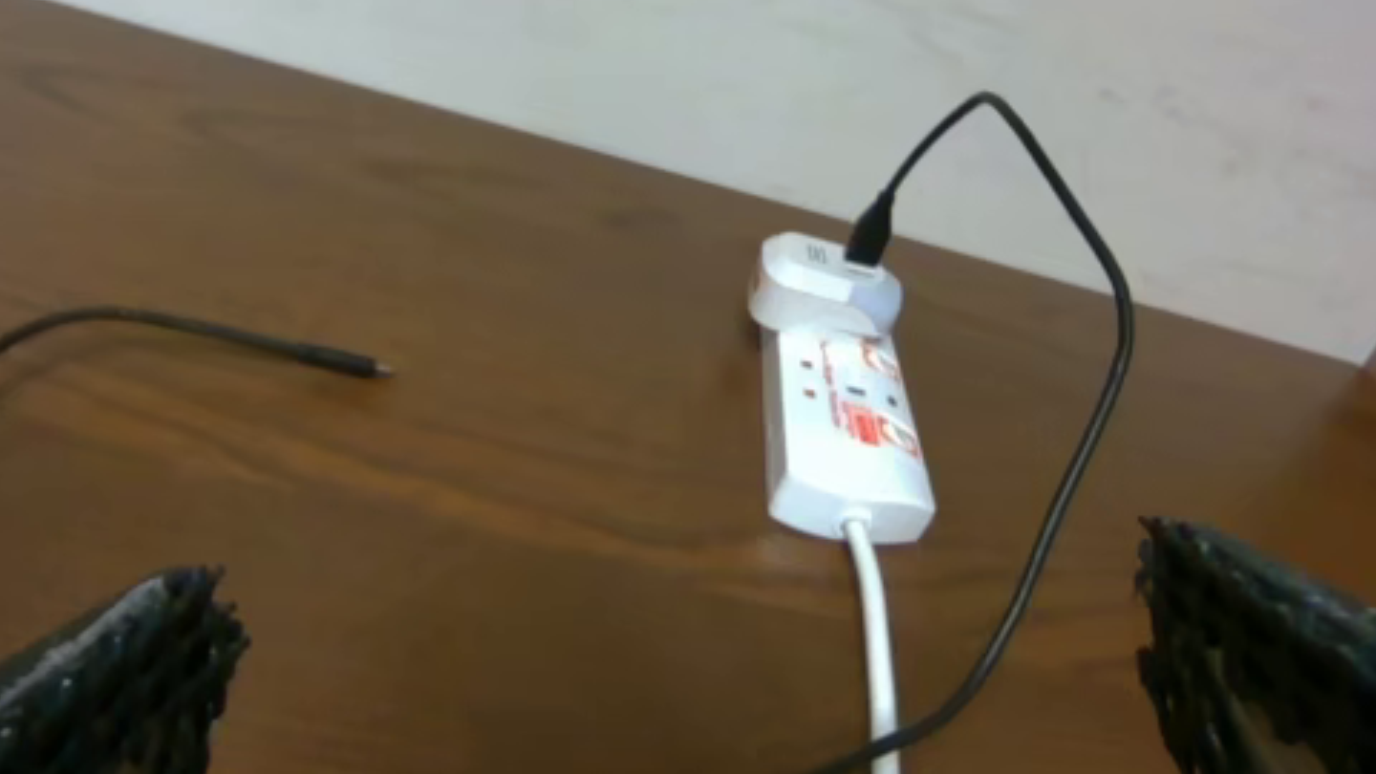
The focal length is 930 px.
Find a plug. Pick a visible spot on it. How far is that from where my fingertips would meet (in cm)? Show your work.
Where the fingertips would meet: pixel (654, 635), depth ~ 9.5 cm
Plug: pixel (815, 288), depth ~ 43.2 cm
Forward = object depth - fingertip depth = 43.2 - 9.5 = 33.7 cm
Right of the fingertips ~ 7.4 cm
Down from the fingertips ~ -3.7 cm
Straight-line distance = sqrt(forward**2 + right**2 + down**2) = sqrt(33.7**2 + 7.4**2 + (-3.7)**2) = 34.7 cm
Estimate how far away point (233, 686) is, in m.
0.246
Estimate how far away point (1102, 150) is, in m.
0.603
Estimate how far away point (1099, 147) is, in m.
0.602
